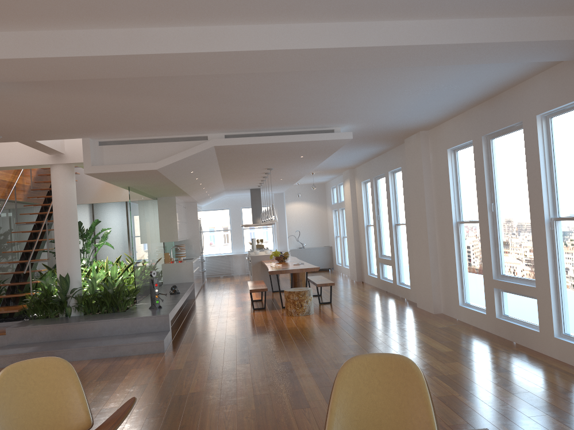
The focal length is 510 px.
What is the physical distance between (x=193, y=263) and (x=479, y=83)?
7.75 metres

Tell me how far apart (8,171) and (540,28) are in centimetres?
882

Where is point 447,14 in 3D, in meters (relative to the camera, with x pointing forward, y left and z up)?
(3.45, -1.09, 1.36)

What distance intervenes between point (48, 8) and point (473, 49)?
2.84 m

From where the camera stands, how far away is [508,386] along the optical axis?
13.7 feet

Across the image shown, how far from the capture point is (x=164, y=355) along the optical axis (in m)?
6.13

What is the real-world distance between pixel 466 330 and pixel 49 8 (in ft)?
18.2

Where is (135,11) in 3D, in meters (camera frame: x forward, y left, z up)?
(3.07, 0.91, 1.23)

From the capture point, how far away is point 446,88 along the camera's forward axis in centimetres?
509

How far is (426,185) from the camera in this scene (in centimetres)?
753

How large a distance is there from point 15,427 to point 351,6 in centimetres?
319

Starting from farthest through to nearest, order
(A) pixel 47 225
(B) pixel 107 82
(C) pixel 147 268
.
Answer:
(C) pixel 147 268, (A) pixel 47 225, (B) pixel 107 82

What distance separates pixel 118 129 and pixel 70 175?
1.97 meters

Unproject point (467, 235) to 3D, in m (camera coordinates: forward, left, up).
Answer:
(6.68, -2.37, -0.26)

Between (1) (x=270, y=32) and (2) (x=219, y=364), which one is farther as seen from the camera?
(2) (x=219, y=364)

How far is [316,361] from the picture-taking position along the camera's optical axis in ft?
17.6

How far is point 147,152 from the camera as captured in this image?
6522 millimetres

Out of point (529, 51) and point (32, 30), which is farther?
point (529, 51)

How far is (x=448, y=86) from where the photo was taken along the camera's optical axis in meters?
5.05

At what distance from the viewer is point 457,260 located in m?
6.90

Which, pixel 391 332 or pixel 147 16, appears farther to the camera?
pixel 391 332

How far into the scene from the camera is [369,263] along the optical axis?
11595 mm

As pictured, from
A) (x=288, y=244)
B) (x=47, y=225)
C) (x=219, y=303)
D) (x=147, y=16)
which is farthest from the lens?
(x=288, y=244)
